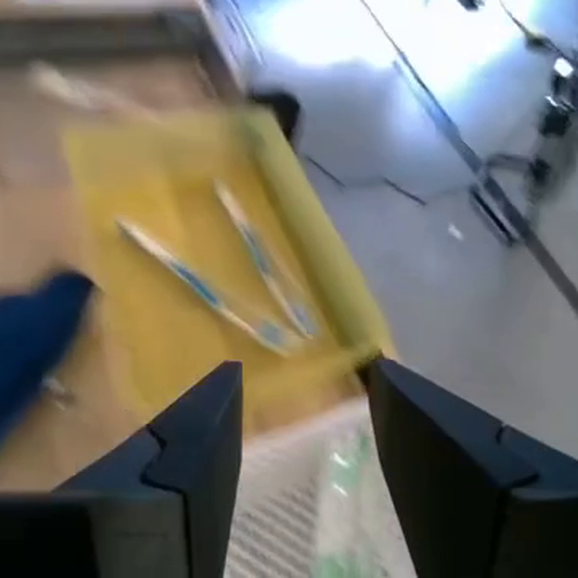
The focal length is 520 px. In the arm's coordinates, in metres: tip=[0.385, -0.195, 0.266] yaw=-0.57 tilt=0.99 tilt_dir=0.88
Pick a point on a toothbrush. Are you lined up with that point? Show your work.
Toothbrush: pixel (267, 265)
Going straight down, the gripper lands at: (205, 565)
Gap right in the picture: about 0.037 m
Gap up in the picture: about 0.235 m
Picture right, in the arm's axes = (cos(yaw), sin(yaw)) = (cos(-0.57), sin(-0.57)) = (0.842, -0.540)
Picture up, in the arm's axes = (-sin(yaw), cos(yaw)) = (0.540, 0.842)
Move = gap right * picture right + gap up * picture up = 0.037 * (0.842, -0.540) + 0.235 * (0.540, 0.842) = (0.158, 0.178) m
Goal = tip + move = (0.385, -0.195) + (0.158, 0.178) = (0.543, -0.017) m
Length of the move = sqrt(0.158^2 + 0.178^2) = 0.238 m
Lined up (within 0.02 m)? 0.238 >= 0.02, so no
